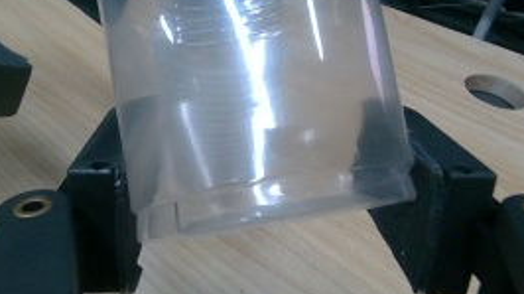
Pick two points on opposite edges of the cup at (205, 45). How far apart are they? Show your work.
Physical span ≈ 4.9 cm
Endpoints: (109, 64), (380, 11)
Span in pixels = √((380 − 109)² + (64 − 11)²) = 276 px
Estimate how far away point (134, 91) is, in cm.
7.3
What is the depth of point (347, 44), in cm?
7.2
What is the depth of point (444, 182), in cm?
7.1
